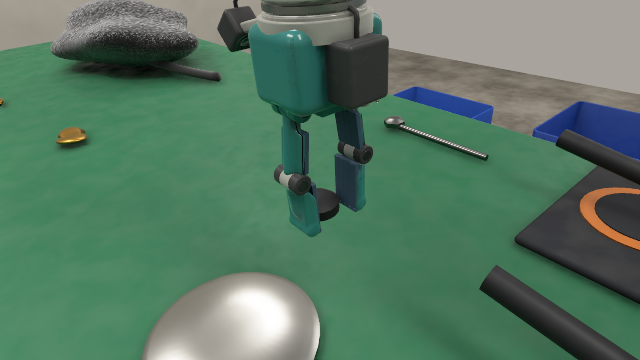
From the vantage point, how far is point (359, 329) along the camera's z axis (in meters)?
0.34

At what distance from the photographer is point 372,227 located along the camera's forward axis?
1.518ft

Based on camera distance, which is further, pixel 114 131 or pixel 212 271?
pixel 114 131

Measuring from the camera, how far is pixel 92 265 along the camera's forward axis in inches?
17.35

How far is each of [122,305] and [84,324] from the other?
1.35 inches

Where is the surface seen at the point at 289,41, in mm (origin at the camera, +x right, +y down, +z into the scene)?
(-16, -73, 211)

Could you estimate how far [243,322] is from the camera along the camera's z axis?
1.137 ft

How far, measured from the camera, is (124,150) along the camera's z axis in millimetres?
691

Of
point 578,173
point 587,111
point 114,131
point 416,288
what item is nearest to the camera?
point 416,288

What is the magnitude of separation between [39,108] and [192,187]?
1.994 feet

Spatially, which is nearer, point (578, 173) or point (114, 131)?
point (578, 173)

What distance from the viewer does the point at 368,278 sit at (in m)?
0.40

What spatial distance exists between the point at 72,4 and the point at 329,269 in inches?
119.88

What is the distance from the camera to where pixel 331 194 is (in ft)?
1.06

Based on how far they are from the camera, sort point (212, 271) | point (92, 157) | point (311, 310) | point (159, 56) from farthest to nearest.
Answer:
point (159, 56)
point (92, 157)
point (212, 271)
point (311, 310)

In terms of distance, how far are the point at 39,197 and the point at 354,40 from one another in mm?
565

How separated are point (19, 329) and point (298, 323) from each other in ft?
0.86

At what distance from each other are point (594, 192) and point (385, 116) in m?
0.36

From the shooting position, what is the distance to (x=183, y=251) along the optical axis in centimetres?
45.0

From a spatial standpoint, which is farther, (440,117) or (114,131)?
(114,131)

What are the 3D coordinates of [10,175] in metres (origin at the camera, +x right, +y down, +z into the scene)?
(-0.498, -0.007, 0.641)

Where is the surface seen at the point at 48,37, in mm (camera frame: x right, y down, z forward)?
(-1788, -939, 2623)

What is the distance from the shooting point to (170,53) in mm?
996
